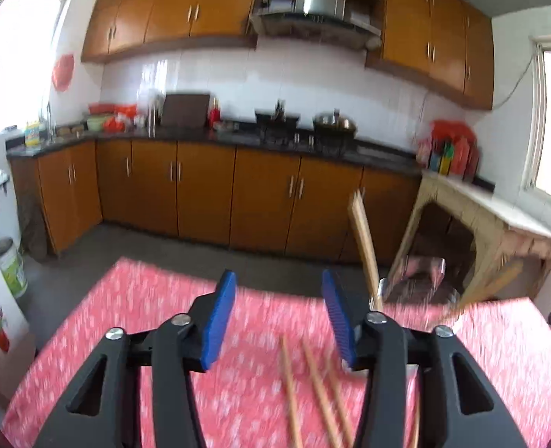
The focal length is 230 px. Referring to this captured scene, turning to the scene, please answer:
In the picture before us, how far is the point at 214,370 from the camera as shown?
256mm

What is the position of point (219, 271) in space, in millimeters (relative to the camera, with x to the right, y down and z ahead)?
(-330, 279, 1338)

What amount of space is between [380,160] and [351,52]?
909 millimetres

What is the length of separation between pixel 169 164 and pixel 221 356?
1.273m

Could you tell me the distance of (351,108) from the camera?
156.5 centimetres

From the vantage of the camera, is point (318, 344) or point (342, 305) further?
point (318, 344)

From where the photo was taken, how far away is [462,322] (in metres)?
0.353

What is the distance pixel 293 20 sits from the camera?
3.260 feet

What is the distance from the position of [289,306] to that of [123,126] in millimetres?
1895

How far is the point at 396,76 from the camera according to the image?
1.365 meters

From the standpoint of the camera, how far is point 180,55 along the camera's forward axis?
1.443m

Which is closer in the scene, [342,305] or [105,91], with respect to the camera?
[342,305]

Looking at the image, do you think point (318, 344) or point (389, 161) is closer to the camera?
point (318, 344)

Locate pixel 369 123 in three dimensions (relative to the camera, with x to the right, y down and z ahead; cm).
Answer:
(72.7, -77.4, 160.1)

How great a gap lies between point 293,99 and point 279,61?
32.6 centimetres

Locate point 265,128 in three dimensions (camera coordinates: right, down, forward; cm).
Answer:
(-6.9, -61.0, 141.3)

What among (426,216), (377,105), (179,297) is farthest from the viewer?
(377,105)

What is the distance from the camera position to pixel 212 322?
3.15 inches

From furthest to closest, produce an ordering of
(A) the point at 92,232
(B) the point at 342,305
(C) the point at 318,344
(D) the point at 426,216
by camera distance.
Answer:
(A) the point at 92,232
(D) the point at 426,216
(C) the point at 318,344
(B) the point at 342,305

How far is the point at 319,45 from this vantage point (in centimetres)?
136.8

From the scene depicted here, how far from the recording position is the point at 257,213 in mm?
1395

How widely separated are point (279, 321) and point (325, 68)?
1.752m

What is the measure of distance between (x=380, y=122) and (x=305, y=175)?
35.35 inches
